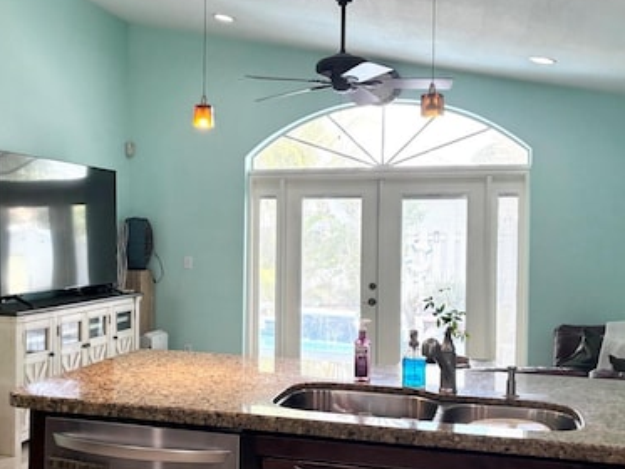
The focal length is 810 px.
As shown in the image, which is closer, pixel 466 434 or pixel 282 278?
pixel 466 434

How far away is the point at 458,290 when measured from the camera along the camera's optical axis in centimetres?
701

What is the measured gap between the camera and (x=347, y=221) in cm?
724

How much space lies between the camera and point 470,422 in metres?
2.58

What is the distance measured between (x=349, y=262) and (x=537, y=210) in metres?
1.60

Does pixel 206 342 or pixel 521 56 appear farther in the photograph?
pixel 206 342

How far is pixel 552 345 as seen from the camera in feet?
22.3

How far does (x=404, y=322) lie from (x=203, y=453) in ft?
16.3

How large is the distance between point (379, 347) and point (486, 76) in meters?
2.44

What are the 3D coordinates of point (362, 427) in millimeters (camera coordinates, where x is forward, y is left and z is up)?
(2168, -130, -510)

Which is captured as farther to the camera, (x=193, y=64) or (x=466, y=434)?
(x=193, y=64)

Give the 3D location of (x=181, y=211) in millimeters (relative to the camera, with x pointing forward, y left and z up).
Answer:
(7389, 1199, 208)

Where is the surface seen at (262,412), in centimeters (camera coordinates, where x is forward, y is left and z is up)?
(226, 14, -50)

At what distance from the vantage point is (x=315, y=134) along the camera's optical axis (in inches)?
287

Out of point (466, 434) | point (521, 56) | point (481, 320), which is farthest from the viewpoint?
point (481, 320)

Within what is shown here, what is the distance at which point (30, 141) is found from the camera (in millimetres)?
5916

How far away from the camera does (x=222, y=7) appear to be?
604cm

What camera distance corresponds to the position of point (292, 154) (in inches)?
288

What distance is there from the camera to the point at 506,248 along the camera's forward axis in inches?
274

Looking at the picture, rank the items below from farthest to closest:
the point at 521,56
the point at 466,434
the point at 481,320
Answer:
the point at 481,320 → the point at 521,56 → the point at 466,434

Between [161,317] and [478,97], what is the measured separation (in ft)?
11.1

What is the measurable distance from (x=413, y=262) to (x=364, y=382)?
173 inches

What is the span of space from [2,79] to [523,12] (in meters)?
3.43
